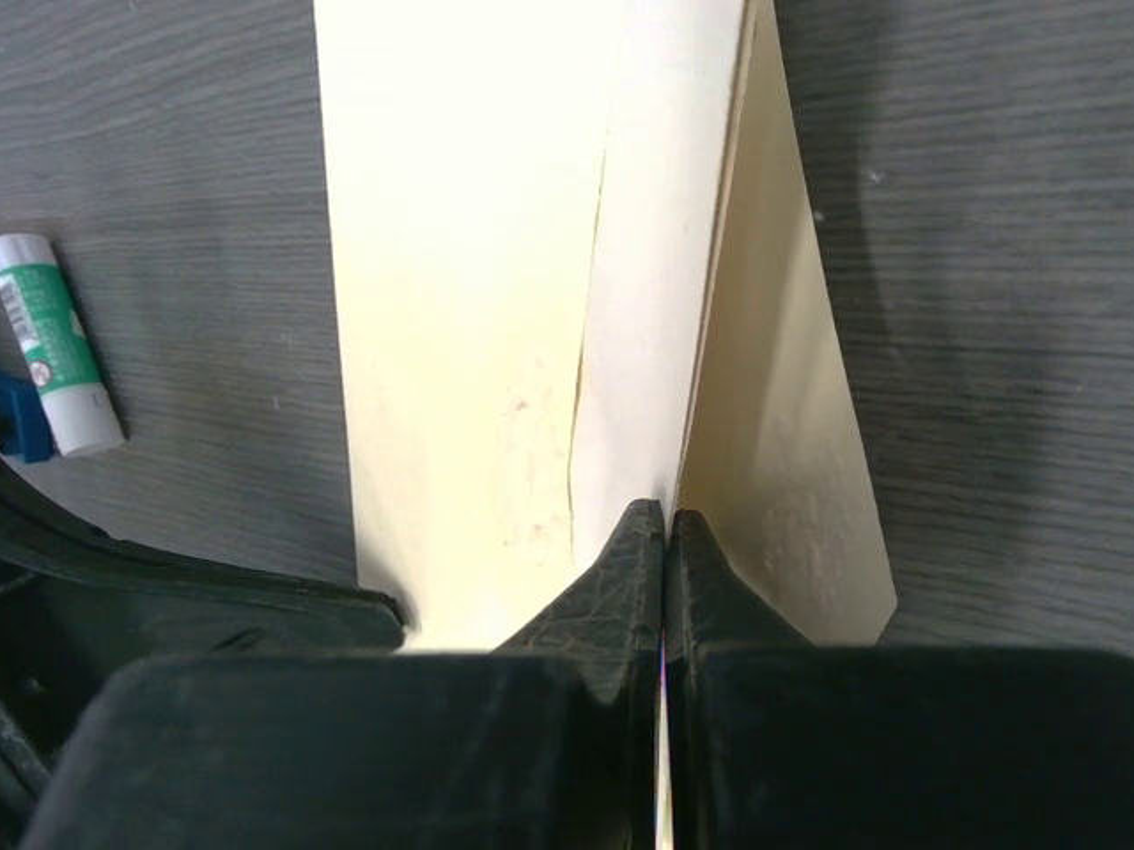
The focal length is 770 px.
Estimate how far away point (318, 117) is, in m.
0.198
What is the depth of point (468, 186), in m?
0.176
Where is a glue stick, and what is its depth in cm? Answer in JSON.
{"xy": [20, 257], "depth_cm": 27.4}
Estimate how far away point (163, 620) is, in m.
0.188
